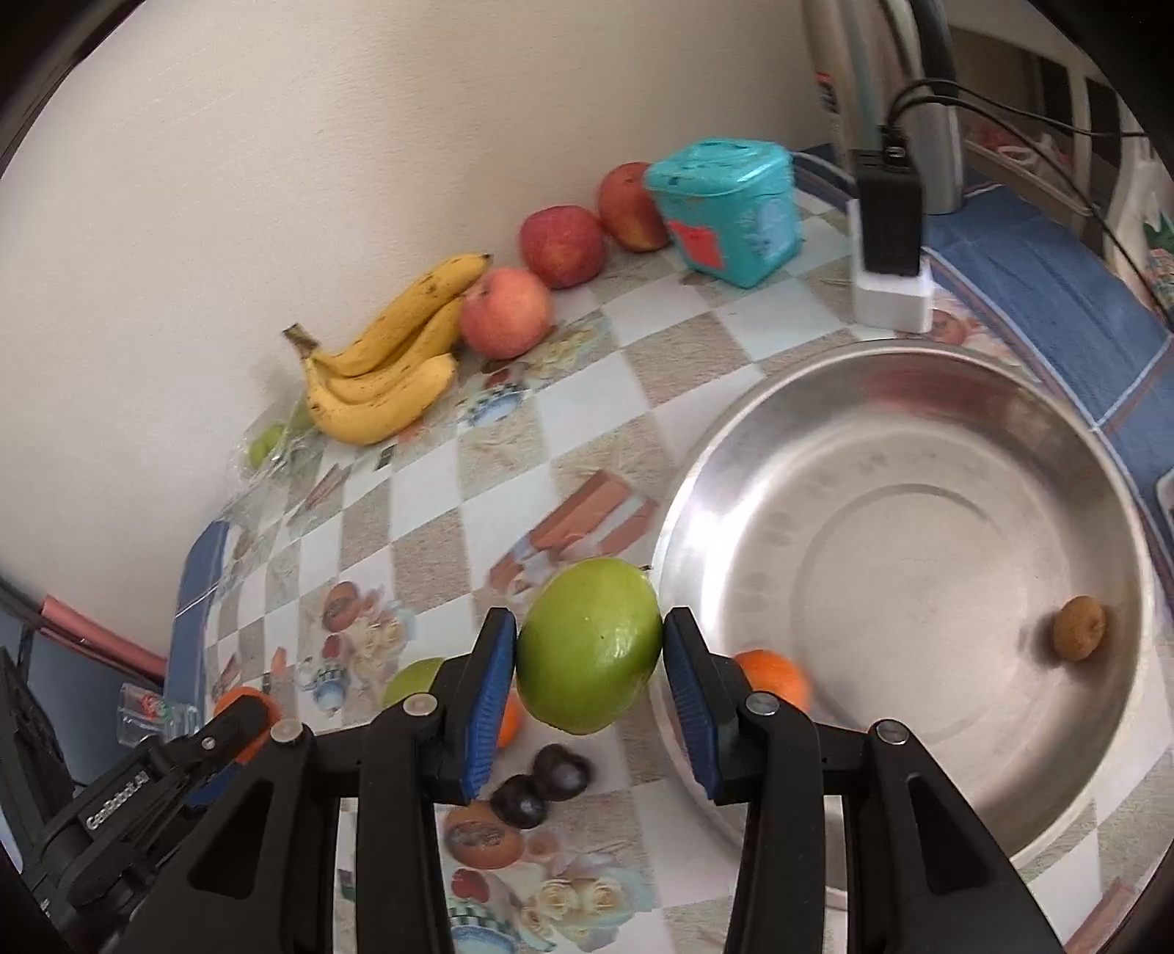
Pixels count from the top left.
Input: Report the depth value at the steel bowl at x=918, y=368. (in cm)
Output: about 16 centimetres
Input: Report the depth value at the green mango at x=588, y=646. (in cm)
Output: about 11 centimetres
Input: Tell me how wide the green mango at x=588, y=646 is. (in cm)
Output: about 4 centimetres
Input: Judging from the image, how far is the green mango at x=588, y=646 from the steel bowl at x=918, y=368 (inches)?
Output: about 8 inches
